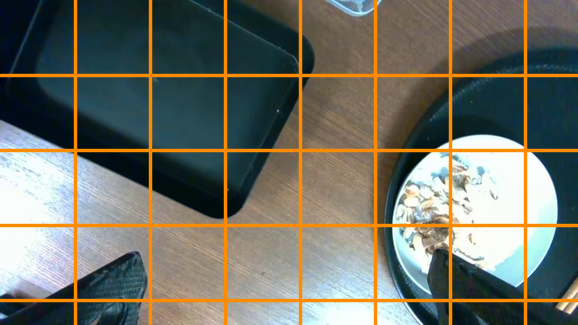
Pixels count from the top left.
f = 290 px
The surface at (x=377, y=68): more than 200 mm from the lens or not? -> Yes
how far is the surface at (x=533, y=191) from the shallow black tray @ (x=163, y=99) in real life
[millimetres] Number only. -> 417
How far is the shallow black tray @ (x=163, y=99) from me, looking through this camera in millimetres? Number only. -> 302
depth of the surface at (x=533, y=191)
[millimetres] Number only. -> 326
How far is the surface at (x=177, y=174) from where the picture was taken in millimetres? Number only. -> 311
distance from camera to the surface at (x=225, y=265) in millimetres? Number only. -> 327
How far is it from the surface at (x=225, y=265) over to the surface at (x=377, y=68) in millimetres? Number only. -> 273
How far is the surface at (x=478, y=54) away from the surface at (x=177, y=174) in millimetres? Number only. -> 353
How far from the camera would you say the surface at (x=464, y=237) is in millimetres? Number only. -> 326
